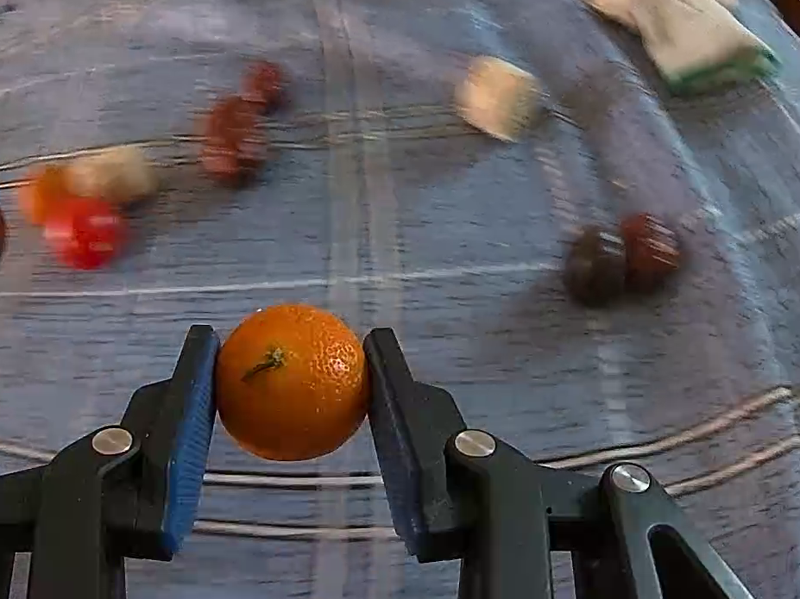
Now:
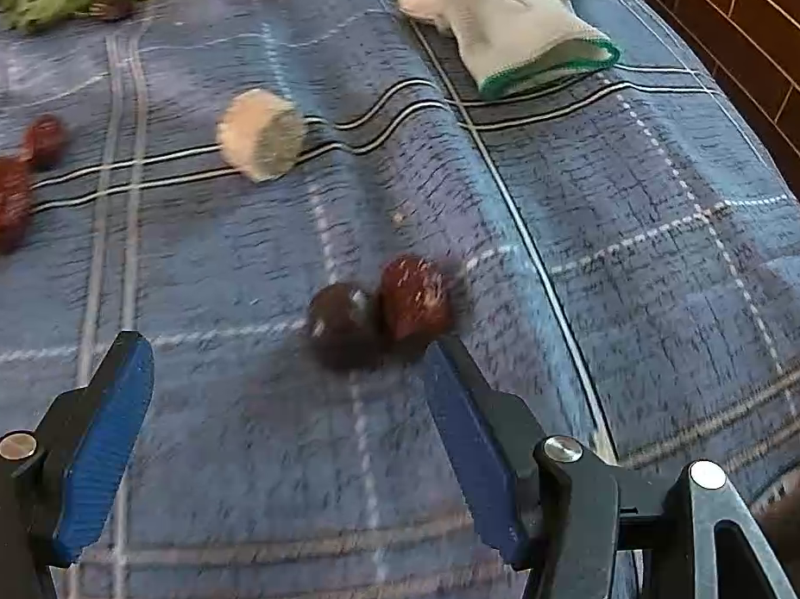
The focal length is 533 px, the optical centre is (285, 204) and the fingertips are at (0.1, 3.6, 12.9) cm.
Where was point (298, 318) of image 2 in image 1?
[552, 260]
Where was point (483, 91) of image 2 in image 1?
[670, 83]
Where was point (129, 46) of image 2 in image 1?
[336, 8]
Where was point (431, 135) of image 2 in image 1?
[640, 112]
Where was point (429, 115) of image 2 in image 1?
[636, 95]
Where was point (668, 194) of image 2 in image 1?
out of view
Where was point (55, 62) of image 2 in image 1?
[258, 17]
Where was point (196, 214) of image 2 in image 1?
[436, 165]
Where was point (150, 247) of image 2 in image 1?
[394, 192]
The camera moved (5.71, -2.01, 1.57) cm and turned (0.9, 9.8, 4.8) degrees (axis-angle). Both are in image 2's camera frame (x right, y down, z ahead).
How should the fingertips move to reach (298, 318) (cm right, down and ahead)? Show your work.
Same point in image 1: (552, 260)
Lens distortion: too large to triangulate
Depth by eye: about 16.4 cm
Right of the camera = (x - centre x) * depth / focal length = (298 - 285) * 16.4 / 533 = 0.4 cm
Down from the camera = (y - centre y) * depth / focal length = (318 - 204) * 16.4 / 533 = 3.5 cm
Offset = (right, down, depth) - fingertips = (0.4, 3.5, 16.4) - (0.1, 3.6, 12.9) = (0.3, -0.1, 3.5) cm
Would the fingertips close on that exact spot? no
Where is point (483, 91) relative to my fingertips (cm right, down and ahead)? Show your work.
Same point in image 1: (670, 83)
Lens distortion: too large to triangulate
Depth by eye: about 21.2 cm
Right of the camera: about 8.4 cm
Down from the camera: about -4.8 cm
Offset = (right, down, depth) - fingertips = (8.4, -4.8, 21.2) - (0.1, 3.6, 12.9) = (8.3, -8.4, 8.3) cm
Would the fingertips close on that exact spot? no
